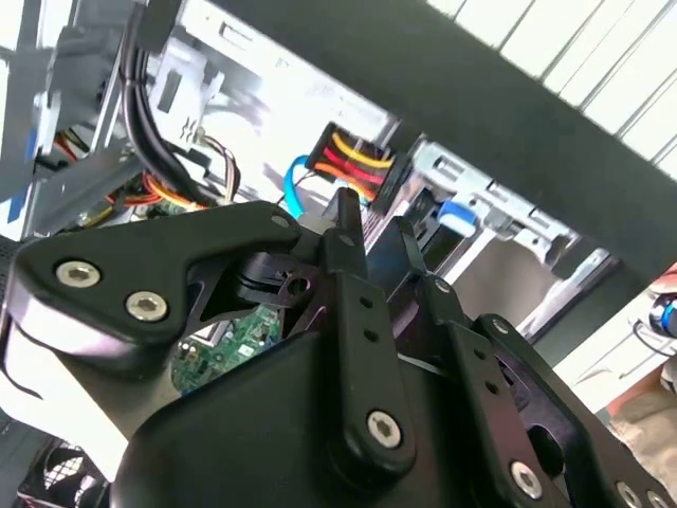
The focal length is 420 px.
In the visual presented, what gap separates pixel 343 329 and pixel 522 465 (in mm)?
38

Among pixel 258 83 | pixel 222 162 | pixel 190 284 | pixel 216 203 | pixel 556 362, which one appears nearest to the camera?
pixel 190 284

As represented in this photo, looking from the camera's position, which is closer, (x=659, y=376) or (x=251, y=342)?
(x=251, y=342)

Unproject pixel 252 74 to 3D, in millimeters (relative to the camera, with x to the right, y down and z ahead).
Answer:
(-62, -129, 304)

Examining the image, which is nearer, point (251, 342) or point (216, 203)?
point (216, 203)

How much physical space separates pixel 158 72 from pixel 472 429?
26.3cm

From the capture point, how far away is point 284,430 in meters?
0.064

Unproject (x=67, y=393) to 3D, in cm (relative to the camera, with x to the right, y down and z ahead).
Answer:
(-4.4, 2.3, 6.8)

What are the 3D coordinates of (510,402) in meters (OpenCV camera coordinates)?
(0.035, 0.030, 0.083)

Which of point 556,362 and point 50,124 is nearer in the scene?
point 50,124

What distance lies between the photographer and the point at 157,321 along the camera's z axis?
68mm

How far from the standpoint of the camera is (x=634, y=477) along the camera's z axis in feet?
0.269

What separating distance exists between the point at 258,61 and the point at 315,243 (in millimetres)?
73

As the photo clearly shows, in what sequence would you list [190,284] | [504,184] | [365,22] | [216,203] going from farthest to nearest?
[216,203]
[504,184]
[365,22]
[190,284]

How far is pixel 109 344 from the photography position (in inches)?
2.52

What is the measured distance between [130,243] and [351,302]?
0.045 meters

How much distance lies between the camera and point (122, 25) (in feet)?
0.590

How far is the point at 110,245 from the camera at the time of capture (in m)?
0.076

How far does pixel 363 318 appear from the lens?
3.42 inches

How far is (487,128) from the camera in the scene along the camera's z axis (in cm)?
15.0

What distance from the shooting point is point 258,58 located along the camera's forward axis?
0.146m

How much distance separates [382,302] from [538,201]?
100 mm

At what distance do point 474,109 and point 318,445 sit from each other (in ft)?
0.414
